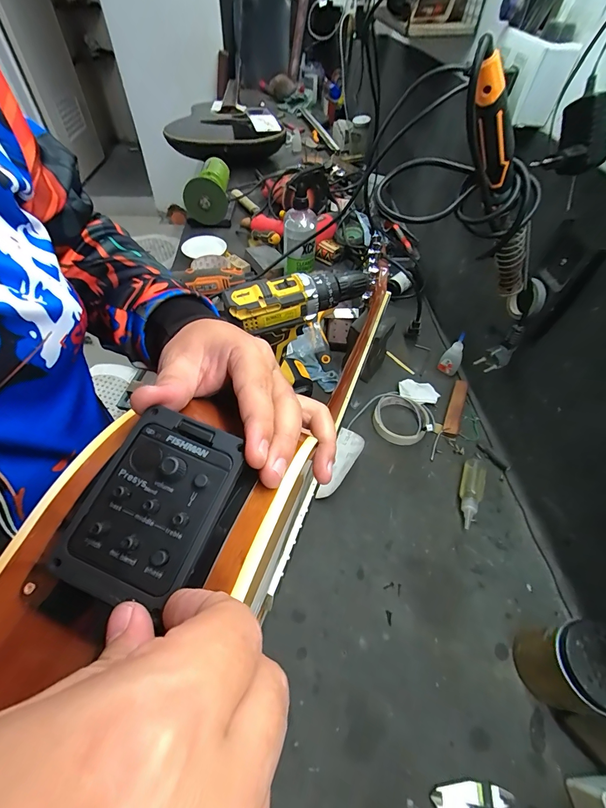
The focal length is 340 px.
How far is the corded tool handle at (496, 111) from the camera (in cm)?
27.5
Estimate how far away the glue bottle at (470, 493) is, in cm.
46.9
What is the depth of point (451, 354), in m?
0.587
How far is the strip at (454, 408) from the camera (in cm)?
56.1
